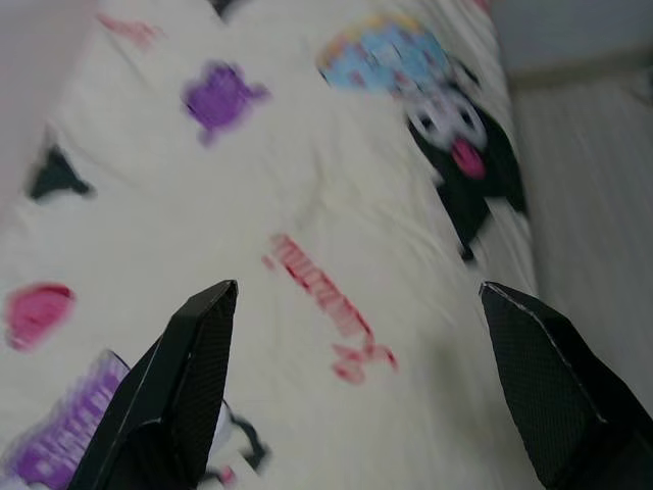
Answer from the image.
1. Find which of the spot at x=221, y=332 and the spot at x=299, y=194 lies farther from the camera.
The spot at x=299, y=194.
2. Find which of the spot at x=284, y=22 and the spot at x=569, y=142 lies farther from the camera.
The spot at x=569, y=142.
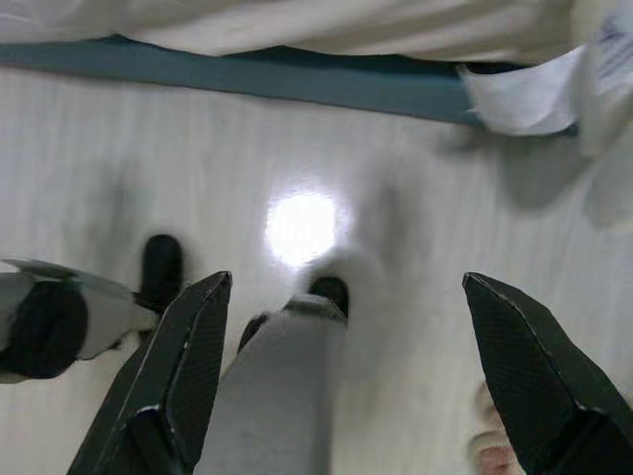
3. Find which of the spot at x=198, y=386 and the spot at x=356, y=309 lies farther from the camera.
The spot at x=356, y=309.
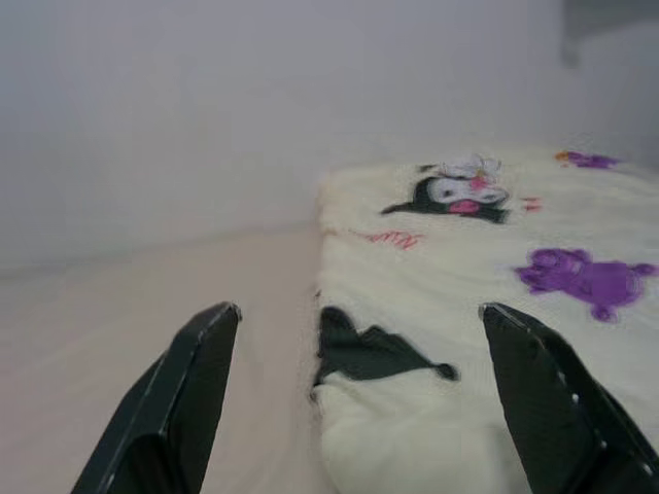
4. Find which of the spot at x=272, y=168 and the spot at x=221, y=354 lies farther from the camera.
The spot at x=272, y=168.
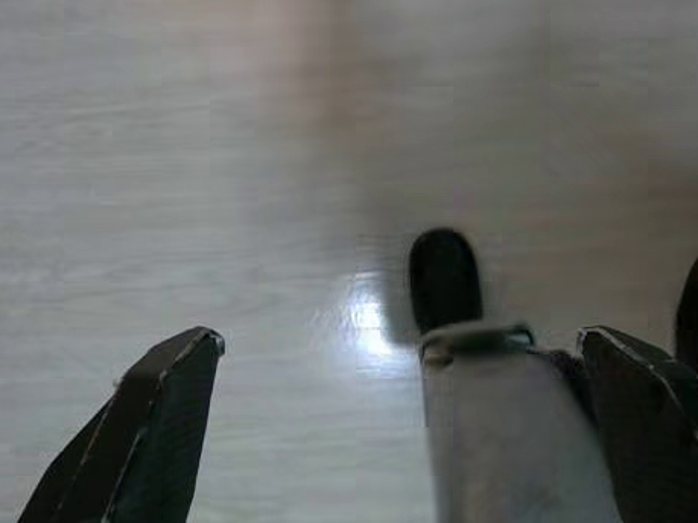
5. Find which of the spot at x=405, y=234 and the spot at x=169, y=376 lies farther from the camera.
The spot at x=405, y=234.
